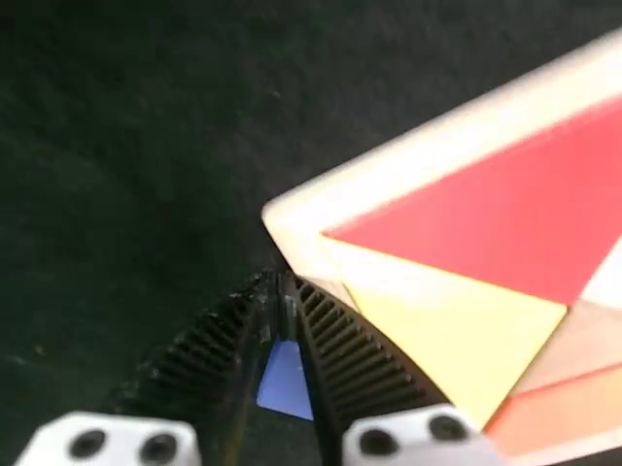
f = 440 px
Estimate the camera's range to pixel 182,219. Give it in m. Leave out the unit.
0.120
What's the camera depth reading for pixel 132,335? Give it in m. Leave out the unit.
0.137
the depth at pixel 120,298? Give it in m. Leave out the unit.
0.131
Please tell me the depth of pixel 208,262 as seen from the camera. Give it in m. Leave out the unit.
0.125
